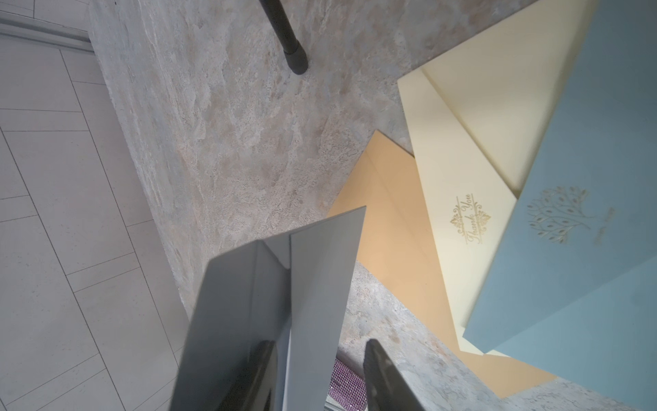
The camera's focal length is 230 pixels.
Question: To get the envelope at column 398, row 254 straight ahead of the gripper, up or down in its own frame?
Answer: Down.

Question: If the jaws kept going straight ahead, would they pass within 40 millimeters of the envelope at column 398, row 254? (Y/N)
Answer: N.

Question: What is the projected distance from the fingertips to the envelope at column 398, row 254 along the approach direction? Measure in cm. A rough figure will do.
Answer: 12 centimeters.

